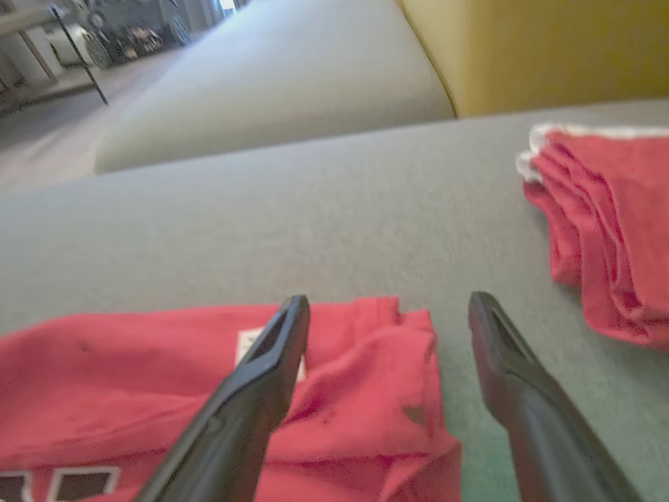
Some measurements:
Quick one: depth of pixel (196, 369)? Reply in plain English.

Measured from the camera, pixel (196, 369) is 17.5 centimetres away.

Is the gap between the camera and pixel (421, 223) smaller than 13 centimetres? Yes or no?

no

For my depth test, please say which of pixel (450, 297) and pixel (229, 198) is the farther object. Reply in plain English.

Comparing pixel (450, 297) with pixel (229, 198), the object at greater depth is pixel (229, 198).

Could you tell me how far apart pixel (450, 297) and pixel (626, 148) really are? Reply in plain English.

Going straight from pixel (450, 297) to pixel (626, 148) covers 12.5 centimetres.

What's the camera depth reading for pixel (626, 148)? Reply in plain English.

The range from the camera to pixel (626, 148) is 19.7 centimetres.

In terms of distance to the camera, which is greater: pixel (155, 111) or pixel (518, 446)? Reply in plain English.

Comparing how far pixel (155, 111) and pixel (518, 446) are from the camera, the farther is pixel (155, 111).

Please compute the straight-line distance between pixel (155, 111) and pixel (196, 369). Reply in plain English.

Between pixel (155, 111) and pixel (196, 369), the distance is 60.8 centimetres.

